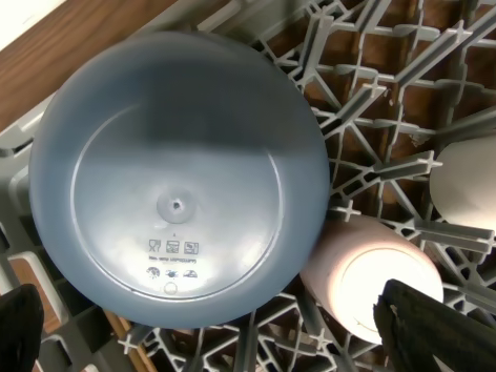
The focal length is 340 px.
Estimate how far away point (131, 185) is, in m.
0.189
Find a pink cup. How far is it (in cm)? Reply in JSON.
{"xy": [375, 277], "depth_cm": 17.7}
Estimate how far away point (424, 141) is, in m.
0.268
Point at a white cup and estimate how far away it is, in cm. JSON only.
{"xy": [491, 183], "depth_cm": 19.2}
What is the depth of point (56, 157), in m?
0.190
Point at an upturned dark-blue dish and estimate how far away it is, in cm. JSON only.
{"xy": [177, 179], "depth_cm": 18.8}
